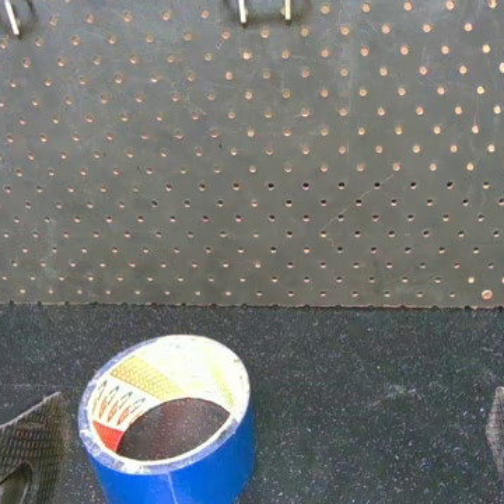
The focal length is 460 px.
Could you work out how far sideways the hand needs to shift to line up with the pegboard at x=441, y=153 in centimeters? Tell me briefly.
About 10.8cm right.

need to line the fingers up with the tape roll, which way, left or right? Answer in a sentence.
That's left.

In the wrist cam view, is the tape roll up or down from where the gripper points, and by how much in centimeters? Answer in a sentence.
Nudge it 15.1cm down.

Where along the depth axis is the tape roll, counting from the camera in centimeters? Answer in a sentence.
I'd estimate 29.5cm.

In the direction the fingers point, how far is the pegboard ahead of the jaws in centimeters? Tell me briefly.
Something like 24.2cm.

